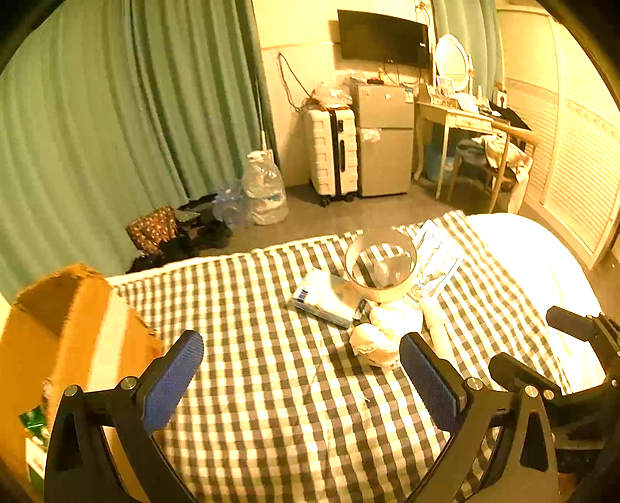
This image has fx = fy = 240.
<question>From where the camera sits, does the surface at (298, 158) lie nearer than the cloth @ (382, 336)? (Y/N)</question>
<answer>N.</answer>
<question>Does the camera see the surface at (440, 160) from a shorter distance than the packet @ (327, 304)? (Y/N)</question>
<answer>N.</answer>
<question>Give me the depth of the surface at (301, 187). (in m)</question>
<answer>1.72 m.</answer>
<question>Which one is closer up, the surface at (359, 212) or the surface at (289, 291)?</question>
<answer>The surface at (289, 291).</answer>
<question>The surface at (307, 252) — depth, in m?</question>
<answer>0.31 m.</answer>
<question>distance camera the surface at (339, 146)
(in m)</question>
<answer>1.24 m.</answer>
